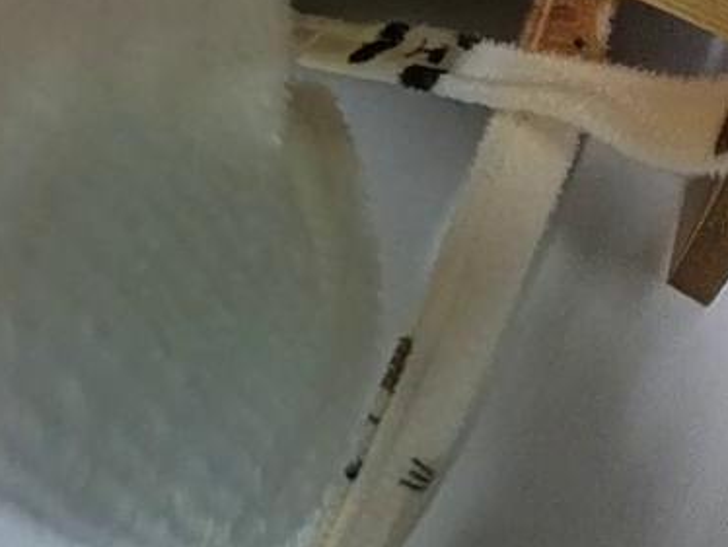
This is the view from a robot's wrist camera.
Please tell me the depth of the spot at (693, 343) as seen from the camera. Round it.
11cm.
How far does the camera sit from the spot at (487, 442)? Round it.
11cm.
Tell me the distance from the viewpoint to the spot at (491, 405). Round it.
11cm.
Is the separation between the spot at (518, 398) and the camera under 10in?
Yep.
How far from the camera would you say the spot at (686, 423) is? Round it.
11cm.
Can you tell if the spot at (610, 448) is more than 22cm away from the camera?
Nope.
